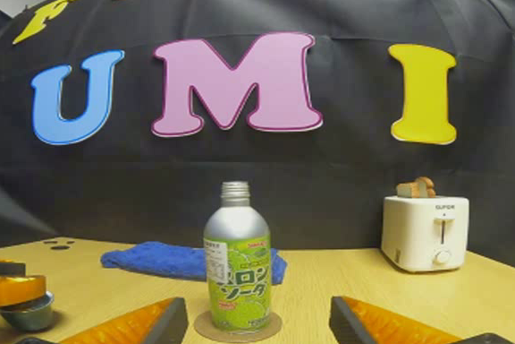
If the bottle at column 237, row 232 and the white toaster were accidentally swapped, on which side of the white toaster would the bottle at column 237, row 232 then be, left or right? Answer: right
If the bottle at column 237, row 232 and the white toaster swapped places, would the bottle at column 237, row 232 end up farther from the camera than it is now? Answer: yes
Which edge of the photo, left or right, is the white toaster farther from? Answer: left
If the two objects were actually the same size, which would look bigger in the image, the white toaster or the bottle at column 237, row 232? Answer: the bottle
